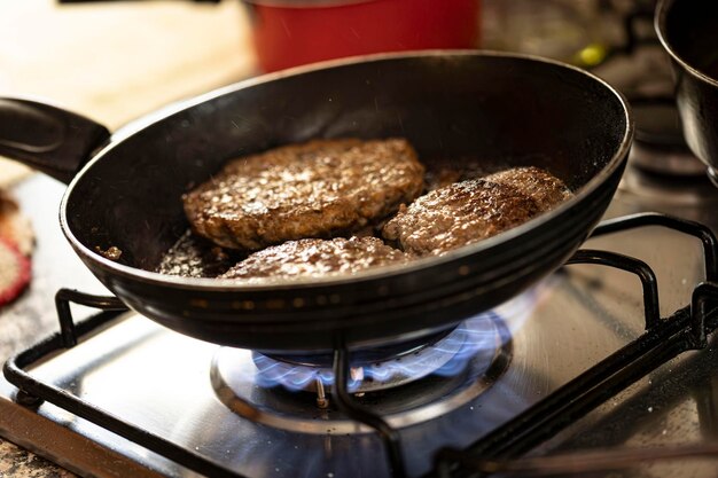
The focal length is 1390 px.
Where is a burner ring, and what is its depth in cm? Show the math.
Pixel: (382, 402)
Edges: (224, 402), (506, 368)
Apparent size = √((506 - 224)² + (402 - 368)²) = 284 px
Actual size ≈ 12.3 cm
Distance from the camera = focal length × actual size / apparent size = 1390 × 12.3 / 284 = 60.2 cm
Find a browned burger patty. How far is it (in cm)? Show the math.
Pixel: (304, 192)
Edges: (187, 217), (423, 169)
Apparent size = √((423 - 187)² + (217 - 169)²) = 241 px
Actual size ≈ 11.5 cm
Distance from the camera = focal length × actual size / apparent size = 1390 × 11.5 / 241 = 66.3 cm
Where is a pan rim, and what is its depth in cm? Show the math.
Pixel: (363, 274)
Edges: (64, 228), (629, 146)
Apparent size = √((629 - 64)² + (228 - 146)²) = 571 px
Actual size ≈ 21.2 cm
Distance from the camera = focal length × actual size / apparent size = 1390 × 21.2 / 571 = 51.6 cm
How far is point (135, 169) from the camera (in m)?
0.67
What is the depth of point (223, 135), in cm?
71.3
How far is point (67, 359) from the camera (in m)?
0.66
